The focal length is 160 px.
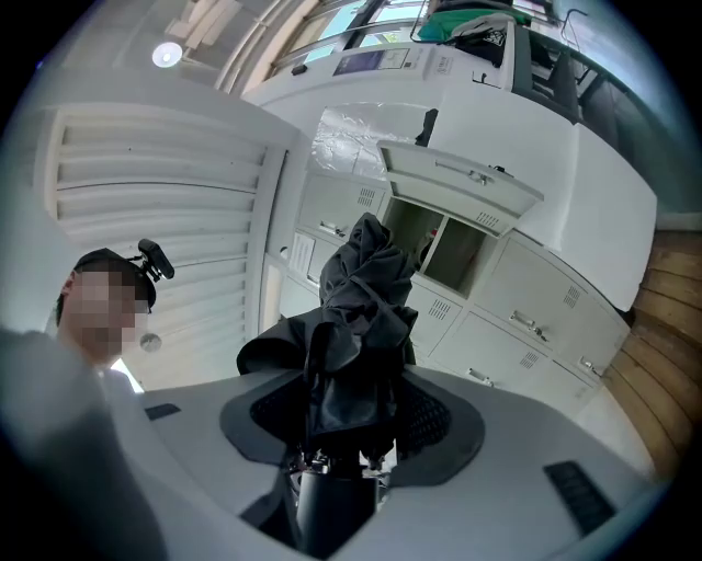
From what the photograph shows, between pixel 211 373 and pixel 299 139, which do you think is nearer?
pixel 299 139

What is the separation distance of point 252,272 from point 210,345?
114.3 cm

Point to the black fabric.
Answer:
[368, 286]

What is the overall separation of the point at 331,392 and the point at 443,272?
3.178 ft

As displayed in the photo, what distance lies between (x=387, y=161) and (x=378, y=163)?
0.988 ft

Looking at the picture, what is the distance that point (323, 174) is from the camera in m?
0.709

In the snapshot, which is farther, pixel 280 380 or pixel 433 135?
pixel 433 135

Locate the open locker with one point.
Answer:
(422,236)

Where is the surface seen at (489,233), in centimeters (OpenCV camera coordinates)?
(46.2, -15.4, 45.2)

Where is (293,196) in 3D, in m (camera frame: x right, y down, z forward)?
(-0.543, -0.772, 1.395)

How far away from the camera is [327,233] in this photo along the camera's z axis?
0.758m

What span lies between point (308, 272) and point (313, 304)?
17.6 cm

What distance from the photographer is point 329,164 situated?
76.8cm

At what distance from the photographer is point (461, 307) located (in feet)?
1.769

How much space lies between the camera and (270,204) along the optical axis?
4.869 ft

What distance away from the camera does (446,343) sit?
0.584m

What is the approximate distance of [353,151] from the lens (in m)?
0.697

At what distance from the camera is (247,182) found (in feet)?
4.366

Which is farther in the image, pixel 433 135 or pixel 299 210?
pixel 299 210
